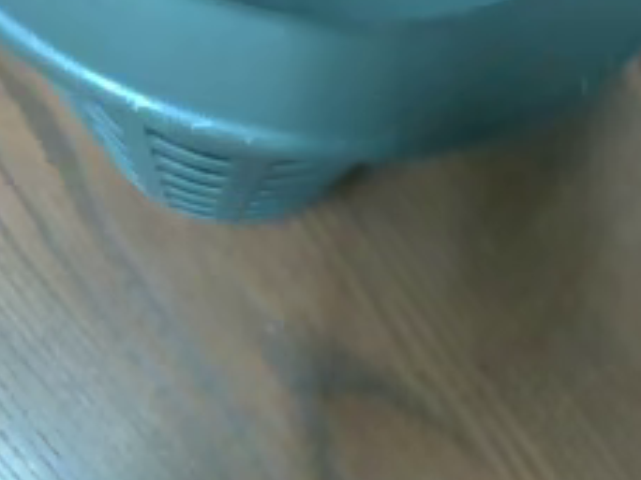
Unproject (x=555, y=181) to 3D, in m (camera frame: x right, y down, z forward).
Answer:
(0.113, -0.028, 0.438)

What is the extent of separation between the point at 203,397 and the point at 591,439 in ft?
0.588

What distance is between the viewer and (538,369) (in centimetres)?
41.5

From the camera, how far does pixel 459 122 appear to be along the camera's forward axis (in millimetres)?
145

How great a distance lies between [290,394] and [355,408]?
29 millimetres

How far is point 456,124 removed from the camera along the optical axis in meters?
0.144

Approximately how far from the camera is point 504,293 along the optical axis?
42.1 centimetres

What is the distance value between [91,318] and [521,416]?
195 millimetres

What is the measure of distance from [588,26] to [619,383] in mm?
304

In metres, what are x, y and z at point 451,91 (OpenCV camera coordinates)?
(0.021, -0.023, 0.146)

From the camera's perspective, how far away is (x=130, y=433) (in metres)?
0.382

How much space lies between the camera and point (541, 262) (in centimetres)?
42.7

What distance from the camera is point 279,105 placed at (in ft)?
0.462

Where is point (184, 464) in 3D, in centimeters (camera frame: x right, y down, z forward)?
(-5.7, 9.5, 38.2)

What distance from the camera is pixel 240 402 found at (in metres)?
0.391

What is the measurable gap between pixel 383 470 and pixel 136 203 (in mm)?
158

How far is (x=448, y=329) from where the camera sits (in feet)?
1.354
